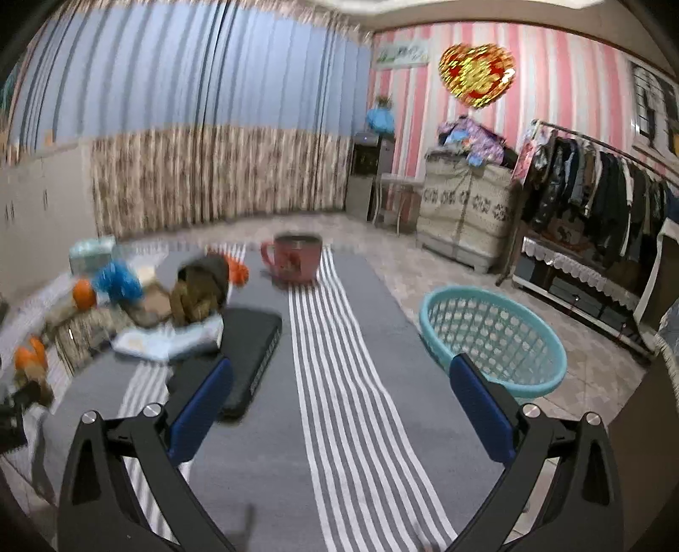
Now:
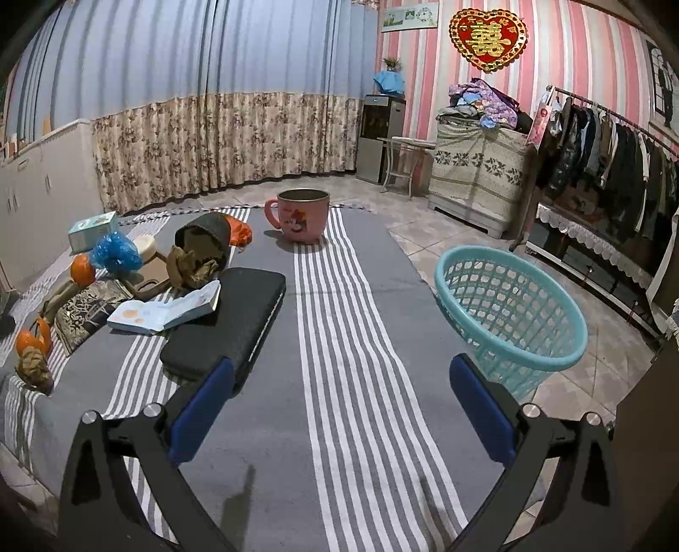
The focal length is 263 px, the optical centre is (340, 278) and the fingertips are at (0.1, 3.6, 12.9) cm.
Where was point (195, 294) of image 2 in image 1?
[198, 330]
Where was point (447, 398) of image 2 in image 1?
[430, 424]
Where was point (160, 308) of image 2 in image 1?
[164, 342]
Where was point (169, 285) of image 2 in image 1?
[170, 316]
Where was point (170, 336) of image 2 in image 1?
[176, 370]
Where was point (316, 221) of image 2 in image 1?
[310, 264]
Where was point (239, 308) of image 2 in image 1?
[239, 344]
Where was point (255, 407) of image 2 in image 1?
[257, 433]
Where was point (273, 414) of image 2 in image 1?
[274, 440]
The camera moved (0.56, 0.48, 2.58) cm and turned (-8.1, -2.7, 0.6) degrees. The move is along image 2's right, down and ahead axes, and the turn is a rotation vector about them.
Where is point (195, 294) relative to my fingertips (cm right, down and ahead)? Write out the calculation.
In image 1: (198, 330)
Lens distortion: noticeable, but triangulation still works here
Corrected for the turn = (198, 330) rotated by (8.1, 2.7, -0.6) degrees = (216, 293)
Disparity in x = 216 - 195 = 21 px
Pixels from centre = 216 - 340 = -124 px
Depth = (focal length * move right - pixels from centre * move ahead) / disparity = (263 * 0.56 - (-124) * 2.58) / 21 = (147.28 - (-319.92)) / 21 = 467.2 / 21 = 22.2 cm
Right of the camera ~ -13.8 cm
Down from the camera ~ 1.5 cm
From the fingertips = (right, down, depth) - fingertips = (-13.8, 1.5, 22.2) - (0.1, 3.6, 12.9) = (-13.9, -2.1, 9.3) cm
Would closing now pinch that exact spot? no
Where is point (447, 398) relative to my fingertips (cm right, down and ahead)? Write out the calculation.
In image 1: (430, 424)
Lens distortion: too large to triangulate
Depth ~ 18.4 cm
Right of the camera ~ 8.6 cm
Down from the camera ~ 9.7 cm
From the fingertips = (right, down, depth) - fingertips = (8.6, 9.7, 18.4) - (0.1, 3.6, 12.9) = (8.5, 6.1, 5.5) cm
Would closing now pinch that exact spot? no
